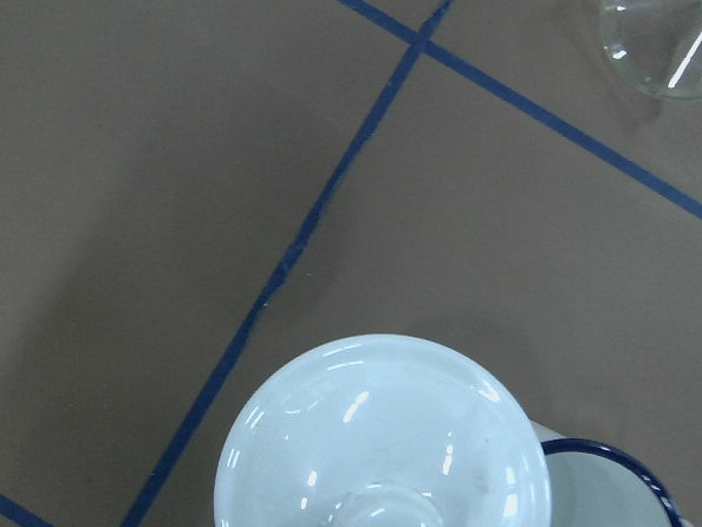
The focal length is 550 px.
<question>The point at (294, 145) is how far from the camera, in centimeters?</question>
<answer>31.3 centimeters.</answer>
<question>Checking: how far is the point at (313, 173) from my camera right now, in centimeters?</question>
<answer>Somewhere near 31.3 centimeters.</answer>
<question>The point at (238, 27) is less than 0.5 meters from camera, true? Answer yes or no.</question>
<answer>yes</answer>
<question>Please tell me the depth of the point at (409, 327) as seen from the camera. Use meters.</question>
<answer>Its depth is about 0.314 meters.</answer>
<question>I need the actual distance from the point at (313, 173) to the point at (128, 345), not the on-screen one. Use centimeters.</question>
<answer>Straight line: 14.0 centimeters.</answer>
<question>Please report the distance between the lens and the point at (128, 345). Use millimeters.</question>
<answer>297 millimeters.</answer>
